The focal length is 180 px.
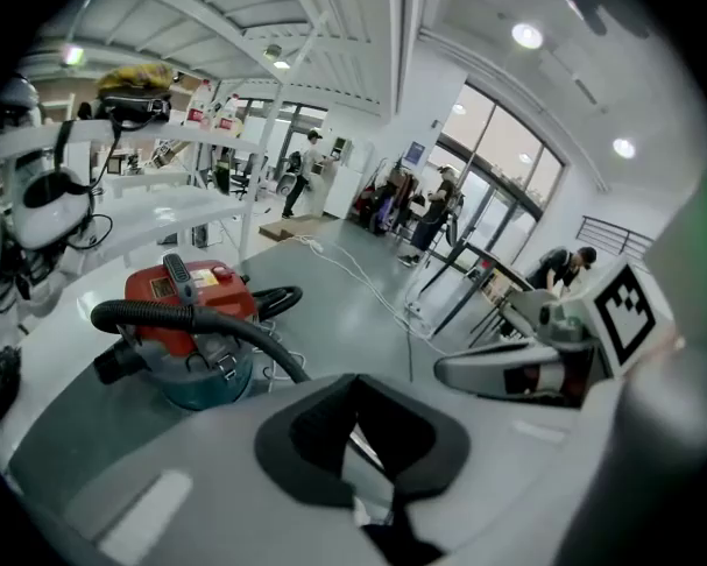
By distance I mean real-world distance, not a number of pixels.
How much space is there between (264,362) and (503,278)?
4.673m

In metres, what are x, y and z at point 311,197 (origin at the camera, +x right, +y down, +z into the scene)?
(-0.919, -1.899, 3.608)

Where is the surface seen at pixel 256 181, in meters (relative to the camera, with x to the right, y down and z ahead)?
(-0.583, -0.624, 0.902)

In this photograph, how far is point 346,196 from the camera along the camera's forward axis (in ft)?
11.397

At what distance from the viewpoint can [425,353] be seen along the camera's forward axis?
1082 millimetres

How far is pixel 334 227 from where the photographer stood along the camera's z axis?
2.787 meters

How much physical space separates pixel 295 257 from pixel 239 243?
1.540 ft

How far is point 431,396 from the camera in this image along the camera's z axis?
6.6 centimetres

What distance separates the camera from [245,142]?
0.663m

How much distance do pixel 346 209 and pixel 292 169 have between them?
133.3cm

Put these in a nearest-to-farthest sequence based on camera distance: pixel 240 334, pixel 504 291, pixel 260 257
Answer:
pixel 240 334 → pixel 260 257 → pixel 504 291

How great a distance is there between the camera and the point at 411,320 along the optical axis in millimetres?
1345

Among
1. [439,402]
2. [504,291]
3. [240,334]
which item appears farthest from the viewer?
[504,291]

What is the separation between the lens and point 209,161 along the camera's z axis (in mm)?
967

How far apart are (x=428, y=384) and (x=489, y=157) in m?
5.194

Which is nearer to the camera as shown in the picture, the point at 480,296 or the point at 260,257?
the point at 260,257

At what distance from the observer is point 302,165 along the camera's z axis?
109.45 inches

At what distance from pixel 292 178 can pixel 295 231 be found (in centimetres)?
133.4

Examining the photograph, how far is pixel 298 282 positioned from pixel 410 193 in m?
3.385

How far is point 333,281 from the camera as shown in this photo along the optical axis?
1380 millimetres

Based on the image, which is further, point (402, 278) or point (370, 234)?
point (370, 234)

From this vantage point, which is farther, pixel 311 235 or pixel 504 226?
pixel 504 226

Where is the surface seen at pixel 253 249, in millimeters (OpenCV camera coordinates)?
(-1140, -384, 1825)
